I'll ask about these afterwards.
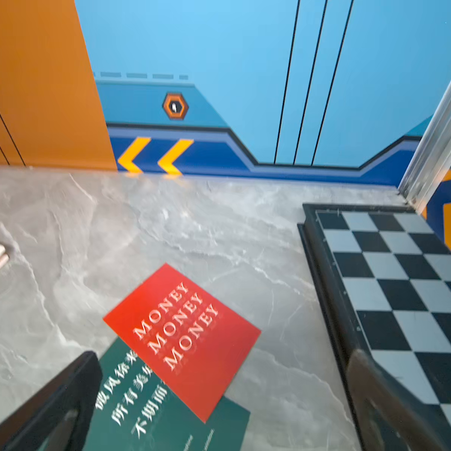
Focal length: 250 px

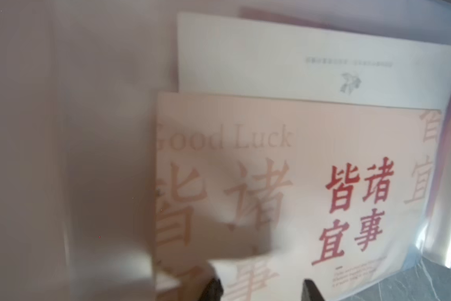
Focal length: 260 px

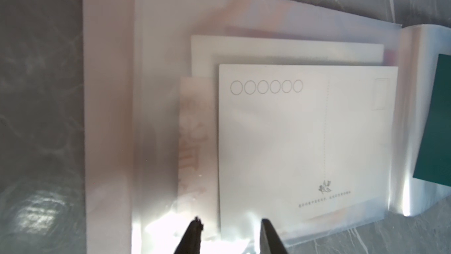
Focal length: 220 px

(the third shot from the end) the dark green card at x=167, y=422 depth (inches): 8.1
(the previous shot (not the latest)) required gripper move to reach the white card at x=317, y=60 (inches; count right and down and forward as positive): 0.8, -2.8, 1.5
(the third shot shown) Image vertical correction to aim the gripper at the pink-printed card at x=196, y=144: up
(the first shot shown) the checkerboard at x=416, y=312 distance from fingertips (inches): 9.3
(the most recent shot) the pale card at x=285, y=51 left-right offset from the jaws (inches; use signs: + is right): 1.3
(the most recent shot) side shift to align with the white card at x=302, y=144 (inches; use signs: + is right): 1.7
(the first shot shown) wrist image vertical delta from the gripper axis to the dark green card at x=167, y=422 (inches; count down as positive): 5.6
